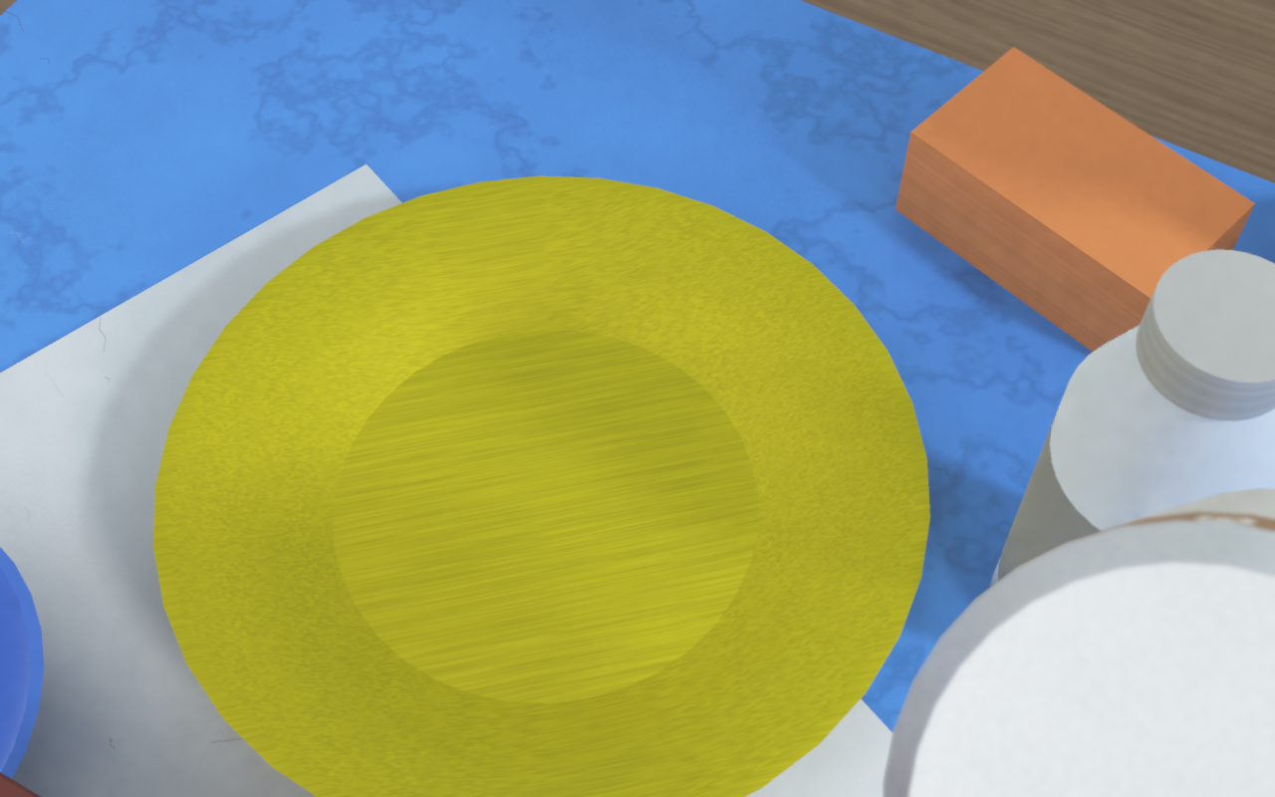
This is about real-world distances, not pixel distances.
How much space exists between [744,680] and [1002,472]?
0.311ft

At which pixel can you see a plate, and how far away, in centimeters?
[542,502], 42.4 centimeters

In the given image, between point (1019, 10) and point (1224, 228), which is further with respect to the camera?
point (1019, 10)

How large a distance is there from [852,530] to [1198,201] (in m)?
0.131

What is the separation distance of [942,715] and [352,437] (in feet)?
0.920

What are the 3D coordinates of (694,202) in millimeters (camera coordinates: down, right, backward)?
(-54, 16, -457)

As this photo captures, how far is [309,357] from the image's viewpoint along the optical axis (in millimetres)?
438

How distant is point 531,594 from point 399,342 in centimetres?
8.2

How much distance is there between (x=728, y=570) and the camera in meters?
0.414

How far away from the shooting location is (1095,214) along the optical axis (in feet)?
1.436

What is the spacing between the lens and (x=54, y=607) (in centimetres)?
41.3

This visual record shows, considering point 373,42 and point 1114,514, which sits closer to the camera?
point 1114,514

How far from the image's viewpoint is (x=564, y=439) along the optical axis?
0.434 metres

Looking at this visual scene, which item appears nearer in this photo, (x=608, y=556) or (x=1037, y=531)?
(x=1037, y=531)

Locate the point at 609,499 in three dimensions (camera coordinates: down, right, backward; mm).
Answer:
(26, -7, -424)

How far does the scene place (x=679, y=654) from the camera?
401 millimetres

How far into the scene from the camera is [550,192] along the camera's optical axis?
46.0 cm

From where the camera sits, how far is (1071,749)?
17.0 centimetres
